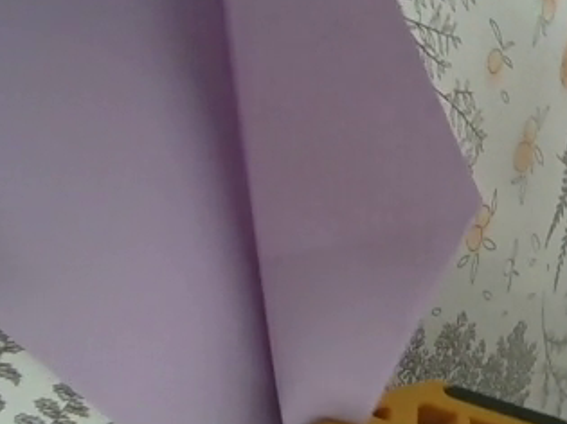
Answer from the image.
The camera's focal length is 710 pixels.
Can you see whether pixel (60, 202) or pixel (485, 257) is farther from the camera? pixel (485, 257)
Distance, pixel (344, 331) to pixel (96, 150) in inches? 2.4
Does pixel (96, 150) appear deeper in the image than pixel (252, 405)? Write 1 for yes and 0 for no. 0
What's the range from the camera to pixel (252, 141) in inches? 5.3
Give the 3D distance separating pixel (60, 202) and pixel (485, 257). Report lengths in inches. 6.4
